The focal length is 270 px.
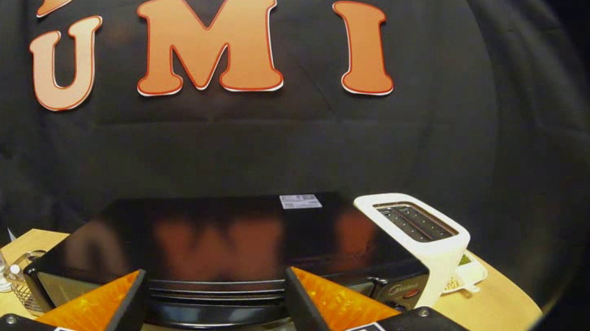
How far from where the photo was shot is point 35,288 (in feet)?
0.341

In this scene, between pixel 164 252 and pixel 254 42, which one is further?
pixel 254 42

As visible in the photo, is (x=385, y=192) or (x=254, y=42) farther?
(x=385, y=192)

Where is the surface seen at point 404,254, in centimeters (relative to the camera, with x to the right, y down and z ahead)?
(9.4, 7.9, 19.3)

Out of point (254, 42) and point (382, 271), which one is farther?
point (254, 42)

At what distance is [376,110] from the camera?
627 mm

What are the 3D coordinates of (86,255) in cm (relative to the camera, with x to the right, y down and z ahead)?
(-15.6, 8.4, 14.8)

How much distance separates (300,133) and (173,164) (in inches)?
11.86

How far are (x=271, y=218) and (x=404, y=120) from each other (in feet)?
1.755

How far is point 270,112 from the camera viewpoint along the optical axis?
576mm

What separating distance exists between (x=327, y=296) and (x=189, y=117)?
532mm

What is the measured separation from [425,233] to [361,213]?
10.5 cm

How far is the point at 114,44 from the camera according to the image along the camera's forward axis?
47.0cm

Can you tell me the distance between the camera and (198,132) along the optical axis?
553 mm

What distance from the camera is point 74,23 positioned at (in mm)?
427

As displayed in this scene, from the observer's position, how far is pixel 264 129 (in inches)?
22.85

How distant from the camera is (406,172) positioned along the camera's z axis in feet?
2.212

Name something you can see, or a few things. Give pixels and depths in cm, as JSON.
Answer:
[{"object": "door handle", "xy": [213, 314], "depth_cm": 12.6}, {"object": "toaster oven", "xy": [216, 253], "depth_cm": 18.3}]
